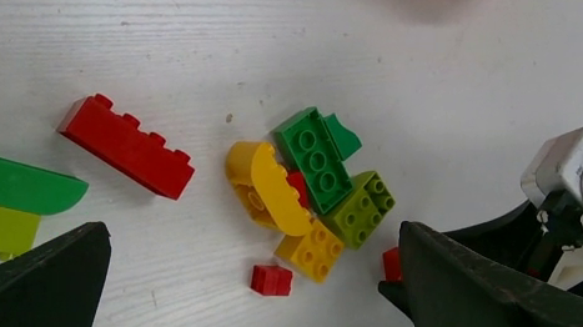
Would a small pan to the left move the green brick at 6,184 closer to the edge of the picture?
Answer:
no
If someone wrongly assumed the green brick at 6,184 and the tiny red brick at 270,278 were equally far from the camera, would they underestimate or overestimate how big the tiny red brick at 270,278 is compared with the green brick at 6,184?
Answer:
underestimate
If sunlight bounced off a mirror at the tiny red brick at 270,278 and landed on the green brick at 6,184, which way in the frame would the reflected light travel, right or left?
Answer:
left
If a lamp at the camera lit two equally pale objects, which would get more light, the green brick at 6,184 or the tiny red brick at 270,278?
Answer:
the green brick
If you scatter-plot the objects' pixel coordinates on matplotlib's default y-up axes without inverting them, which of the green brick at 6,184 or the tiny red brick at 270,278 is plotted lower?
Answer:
the green brick
